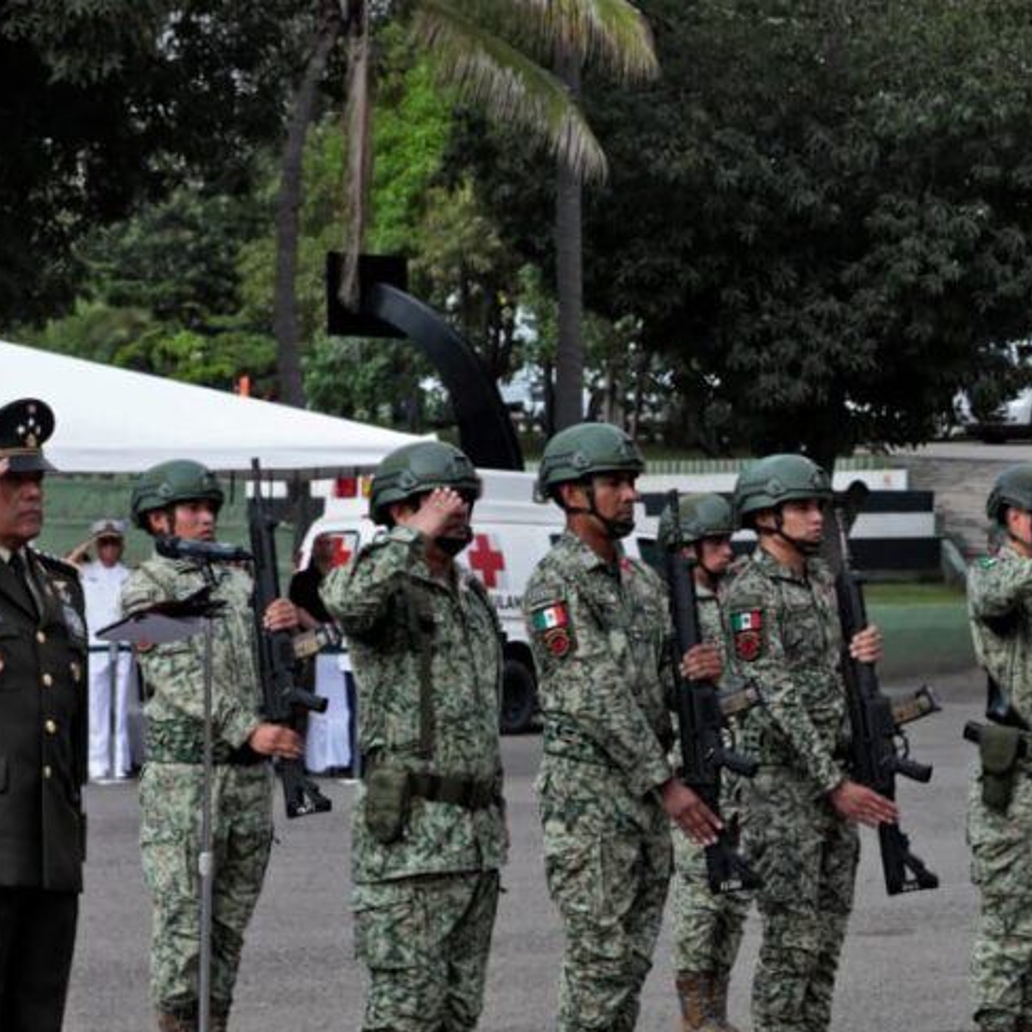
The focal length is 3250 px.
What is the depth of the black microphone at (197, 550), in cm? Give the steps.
Opposite edges: (155, 548), (251, 556)
Actual size across the view ≈ 26.1 cm
Apparent size = √((251 − 155)² + (556 − 548)²) = 96 px
Distance from the camera = focal length × actual size / apparent size = 3250 × 26.1 / 96 = 883.6 cm
